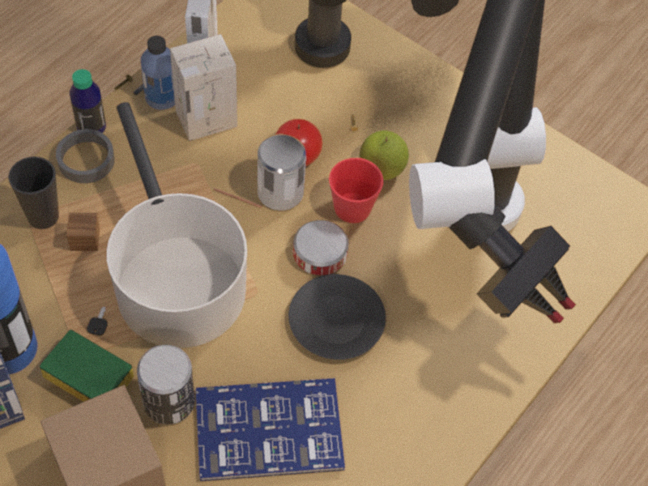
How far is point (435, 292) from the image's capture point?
1.79 metres

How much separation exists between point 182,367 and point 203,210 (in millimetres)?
274

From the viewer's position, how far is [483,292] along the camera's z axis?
4.971 feet

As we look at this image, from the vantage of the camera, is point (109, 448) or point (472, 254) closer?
point (109, 448)

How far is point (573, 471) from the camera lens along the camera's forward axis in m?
2.64

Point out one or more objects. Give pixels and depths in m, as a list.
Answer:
- book (269, 429): 1.648 m
- sponge (85, 368): 1.659 m

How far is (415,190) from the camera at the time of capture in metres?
1.51

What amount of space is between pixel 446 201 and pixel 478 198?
0.04 m

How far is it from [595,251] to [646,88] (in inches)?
61.15

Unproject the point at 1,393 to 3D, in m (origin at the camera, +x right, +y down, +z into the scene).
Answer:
(-0.431, 0.201, 1.562)

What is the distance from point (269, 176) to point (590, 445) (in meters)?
1.26

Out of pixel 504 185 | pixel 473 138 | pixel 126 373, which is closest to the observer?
pixel 473 138

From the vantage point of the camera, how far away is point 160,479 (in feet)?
5.14

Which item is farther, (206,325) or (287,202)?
(287,202)

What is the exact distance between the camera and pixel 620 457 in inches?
104.85

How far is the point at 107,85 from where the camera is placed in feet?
10.42

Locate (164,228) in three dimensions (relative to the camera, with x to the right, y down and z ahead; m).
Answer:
(-0.244, -0.022, 1.792)

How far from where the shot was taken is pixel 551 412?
8.907ft
